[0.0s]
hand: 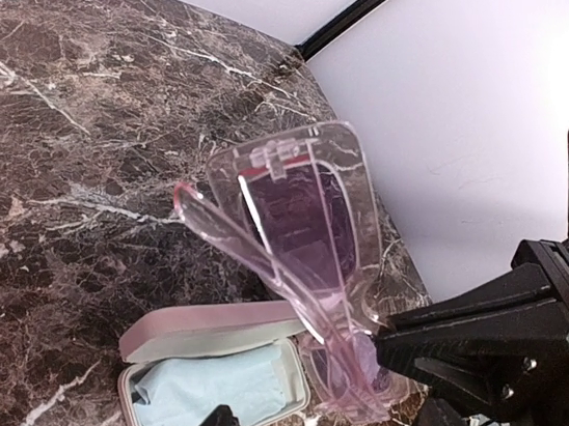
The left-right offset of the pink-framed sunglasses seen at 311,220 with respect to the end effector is 0.6 cm left.
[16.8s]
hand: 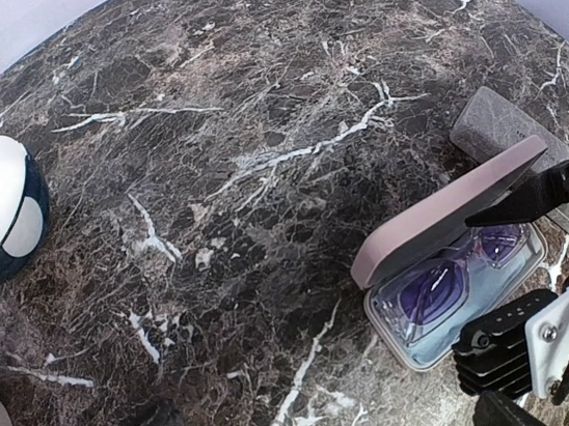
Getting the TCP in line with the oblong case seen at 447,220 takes 6.5 cm right and 1.6 cm up.
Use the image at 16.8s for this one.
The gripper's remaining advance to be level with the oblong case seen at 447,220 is 11.3 cm.
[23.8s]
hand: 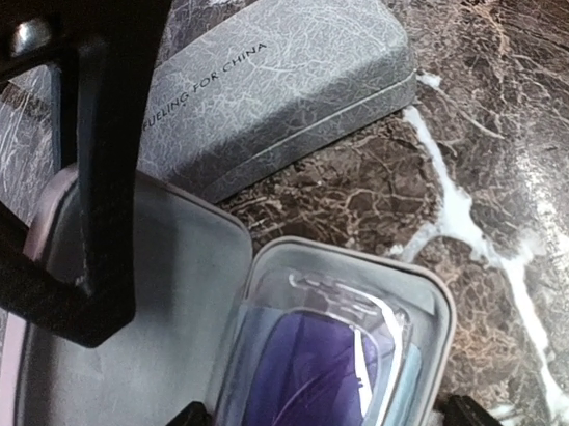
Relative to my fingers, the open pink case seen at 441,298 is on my right.
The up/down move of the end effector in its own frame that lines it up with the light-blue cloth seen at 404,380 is 0.7 cm up.
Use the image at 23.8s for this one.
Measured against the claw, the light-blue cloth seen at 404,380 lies right.
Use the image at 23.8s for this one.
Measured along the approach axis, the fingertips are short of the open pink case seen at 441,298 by 2.6 cm.
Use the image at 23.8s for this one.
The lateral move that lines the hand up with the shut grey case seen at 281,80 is 1.6 cm left.
